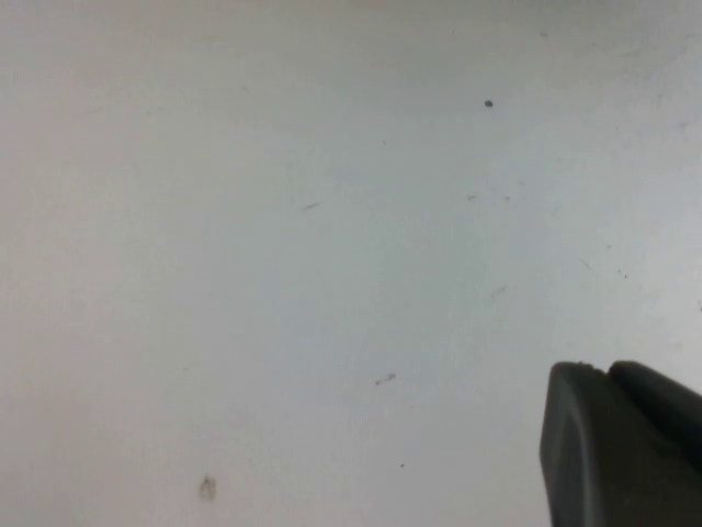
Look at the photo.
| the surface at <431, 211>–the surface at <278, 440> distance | 103 mm. |
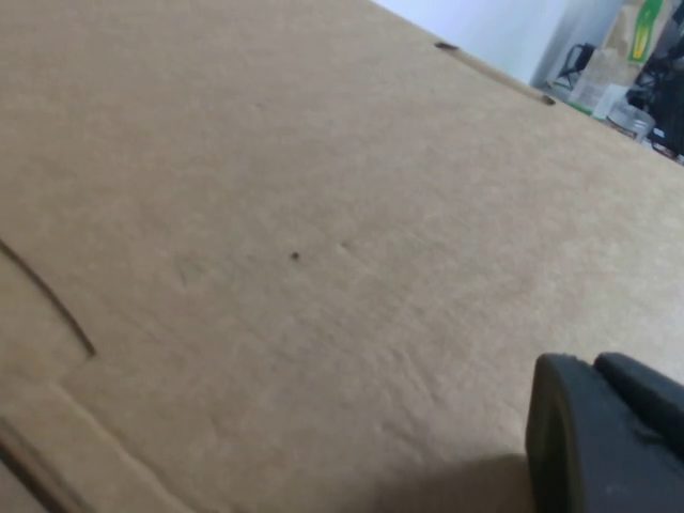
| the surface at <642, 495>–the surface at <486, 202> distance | 131 mm. |
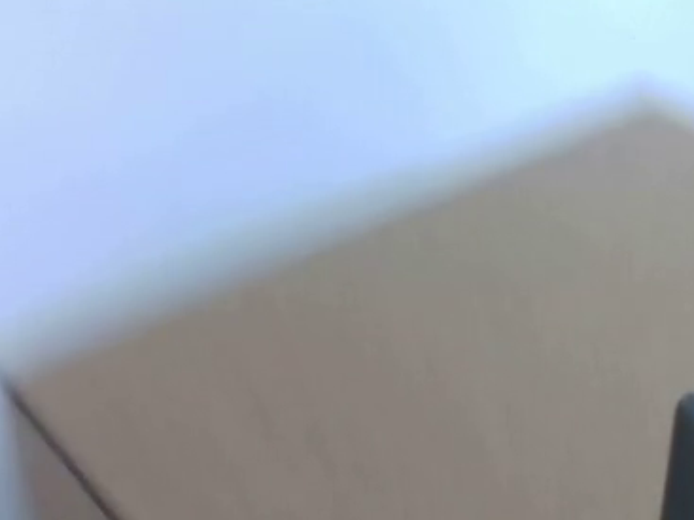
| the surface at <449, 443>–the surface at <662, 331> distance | 82 mm. |
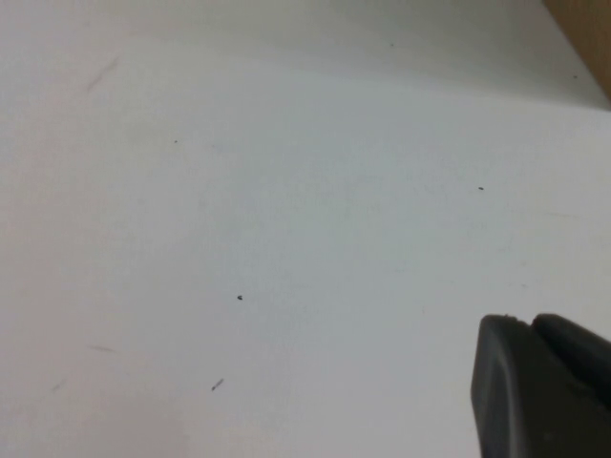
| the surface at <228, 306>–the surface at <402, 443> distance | 92 mm. |
